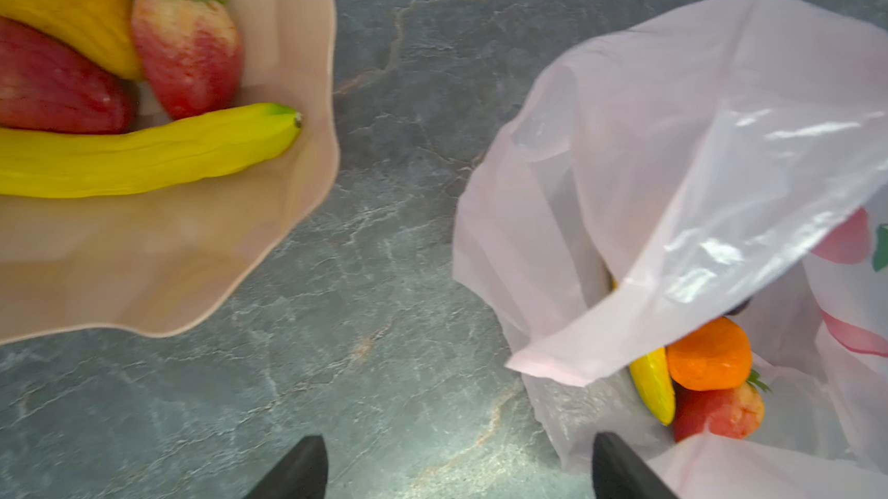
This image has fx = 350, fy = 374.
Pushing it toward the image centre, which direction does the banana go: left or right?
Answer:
Left.
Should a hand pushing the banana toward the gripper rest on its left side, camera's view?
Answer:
No.
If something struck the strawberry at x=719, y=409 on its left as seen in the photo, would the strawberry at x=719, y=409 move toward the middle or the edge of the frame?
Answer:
The edge.
